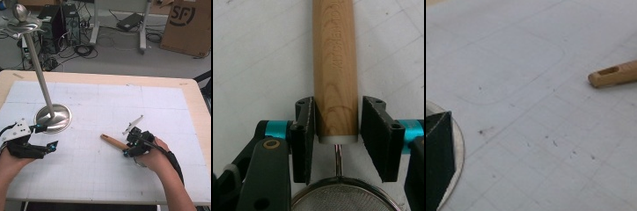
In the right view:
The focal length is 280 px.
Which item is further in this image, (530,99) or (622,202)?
(530,99)

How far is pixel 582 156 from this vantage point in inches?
8.43

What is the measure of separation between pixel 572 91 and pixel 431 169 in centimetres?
20.8

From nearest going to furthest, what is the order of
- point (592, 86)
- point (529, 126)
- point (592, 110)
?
point (529, 126), point (592, 110), point (592, 86)

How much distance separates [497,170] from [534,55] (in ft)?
0.539

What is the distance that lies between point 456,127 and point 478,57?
0.112 meters

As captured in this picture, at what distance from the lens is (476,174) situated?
19.6cm

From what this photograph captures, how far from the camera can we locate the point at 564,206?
18.1 centimetres

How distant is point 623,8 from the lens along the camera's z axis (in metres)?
0.449

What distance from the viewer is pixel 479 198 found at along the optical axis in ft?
0.595

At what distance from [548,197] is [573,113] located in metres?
0.089

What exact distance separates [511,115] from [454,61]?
0.107 m

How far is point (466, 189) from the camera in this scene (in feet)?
0.610

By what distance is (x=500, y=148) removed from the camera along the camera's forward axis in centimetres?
21.5

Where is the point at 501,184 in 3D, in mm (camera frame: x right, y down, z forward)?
(-21, 55, 191)

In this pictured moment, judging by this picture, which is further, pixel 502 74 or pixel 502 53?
pixel 502 53

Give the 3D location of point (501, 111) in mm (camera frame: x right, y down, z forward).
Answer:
(-27, 5, 248)

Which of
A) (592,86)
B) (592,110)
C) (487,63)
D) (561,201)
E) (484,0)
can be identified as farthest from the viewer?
(484,0)

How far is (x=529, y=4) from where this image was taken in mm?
441

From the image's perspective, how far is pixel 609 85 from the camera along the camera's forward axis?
0.939 ft

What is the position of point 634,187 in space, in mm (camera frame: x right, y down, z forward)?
(72, 57, 195)
